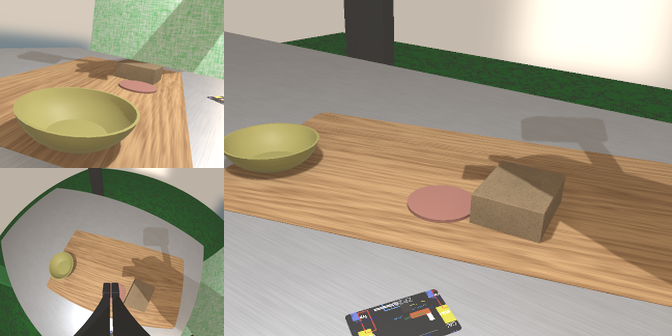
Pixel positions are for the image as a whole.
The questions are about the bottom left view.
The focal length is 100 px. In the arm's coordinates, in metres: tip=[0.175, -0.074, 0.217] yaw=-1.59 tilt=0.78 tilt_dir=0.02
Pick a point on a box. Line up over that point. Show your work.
Box: pixel (139, 295)
Going straight down, the gripper lands at: (113, 295)
Error right in the picture ≈ 0.093 m
Error up in the picture ≈ -0.009 m
Picture right, in the arm's axes = (cos(yaw), sin(yaw)) = (cos(-1.59), sin(-1.59)) = (-0.019, -1.000)
Picture up, in the arm's axes = (-sin(yaw), cos(yaw)) = (1.000, -0.019)
Move = error right × picture right + error up × picture up = 0.093 × (-0.019, -1.000) + (-0.009) × (1.000, -0.019) = (-0.011, -0.093) m
Target = tip + move = (0.175, -0.074) + (-0.011, -0.093) = (0.164, -0.167) m
Length of the move = √((-0.011)² + (-0.093)²) = 0.094 m
Already lined up (within 0.02 m)? 0.094 ≥ 0.02, so no
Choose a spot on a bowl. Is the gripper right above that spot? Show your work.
Bowl: pixel (61, 265)
Going straight down, the gripper lands at: (113, 295)
Error right in the picture ≈ -0.243 m
Error up in the picture ≈ 0.120 m
Picture right, in the arm's axes = (cos(yaw), sin(yaw)) = (cos(-1.59), sin(-1.59)) = (-0.019, -1.000)
Picture up, in the arm's axes = (-sin(yaw), cos(yaw)) = (1.000, -0.019)
Move = error right × picture right + error up × picture up = -0.243 × (-0.019, -1.000) + 0.120 × (1.000, -0.019) = (0.125, 0.241) m
Target = tip + move = (0.175, -0.074) + (0.125, 0.241) = (0.300, 0.167) m
Length of the move = √(0.125² + 0.241²) = 0.271 m
Lined up (within 0.02 m)? 0.271 ≥ 0.02, so no
